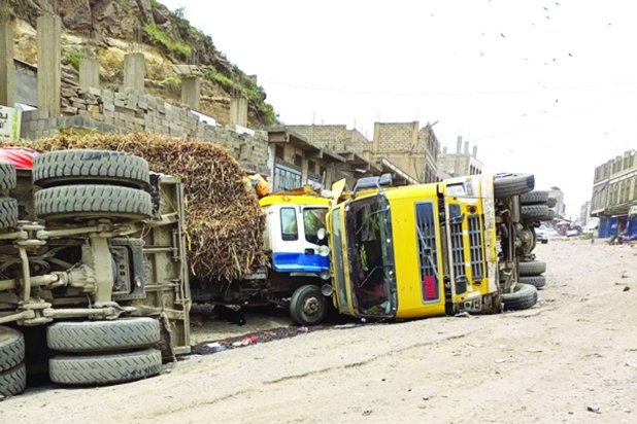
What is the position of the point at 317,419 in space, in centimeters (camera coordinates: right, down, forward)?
(0, 131, 368)

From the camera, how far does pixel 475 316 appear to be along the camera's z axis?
27.4ft

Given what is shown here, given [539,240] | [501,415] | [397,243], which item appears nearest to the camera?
[501,415]

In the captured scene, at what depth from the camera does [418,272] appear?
8.32 metres

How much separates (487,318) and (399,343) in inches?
84.0

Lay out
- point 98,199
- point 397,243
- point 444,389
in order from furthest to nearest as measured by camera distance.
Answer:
point 397,243 → point 98,199 → point 444,389

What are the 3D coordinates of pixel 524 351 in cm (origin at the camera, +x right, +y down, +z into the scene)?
(193, 131, 549)

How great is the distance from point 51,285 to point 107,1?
23.9 m

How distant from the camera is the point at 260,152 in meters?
19.4

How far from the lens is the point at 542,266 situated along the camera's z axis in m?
12.5

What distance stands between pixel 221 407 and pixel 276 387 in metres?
0.65

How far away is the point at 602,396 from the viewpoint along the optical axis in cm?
388

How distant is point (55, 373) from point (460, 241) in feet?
18.0

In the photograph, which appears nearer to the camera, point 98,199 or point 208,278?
point 98,199

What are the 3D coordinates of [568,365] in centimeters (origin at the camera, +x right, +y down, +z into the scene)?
(207, 127, 483)

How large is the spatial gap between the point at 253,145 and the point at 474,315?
1196 centimetres

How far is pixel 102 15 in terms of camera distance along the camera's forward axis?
2572 centimetres

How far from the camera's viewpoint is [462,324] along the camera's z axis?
7.37 m

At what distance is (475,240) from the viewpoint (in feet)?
27.6

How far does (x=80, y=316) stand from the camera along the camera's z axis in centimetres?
544

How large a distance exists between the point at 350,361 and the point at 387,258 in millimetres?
3173

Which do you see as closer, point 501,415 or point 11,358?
point 501,415

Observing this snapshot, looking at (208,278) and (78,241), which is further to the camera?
(208,278)
